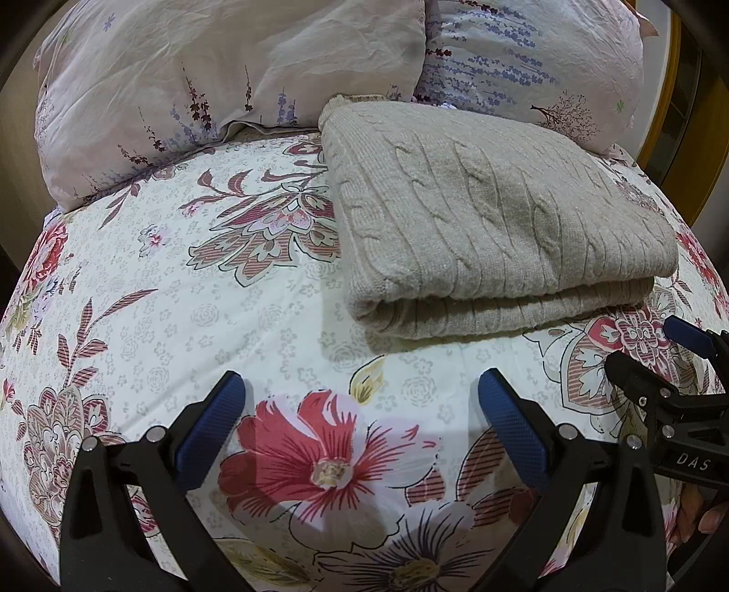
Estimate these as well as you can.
Operator: Which is the closer of the two, pixel (452, 384) or pixel (441, 84)?
Robot: Pixel (452, 384).
Operator: Depth of pixel (202, 407) from the viewer? (in millimeters)
Robot: Approximately 78 millimetres.
Operator: Depth of pixel (472, 514) from the viewer? (in millimeters)
Robot: Approximately 74 millimetres.
Operator: Estimate the distance between the camera and pixel (527, 273). (in millimeters)
Robot: Approximately 101 millimetres.
Operator: Who's closer to the camera, pixel (296, 232) or pixel (512, 446)?
Robot: Pixel (512, 446).
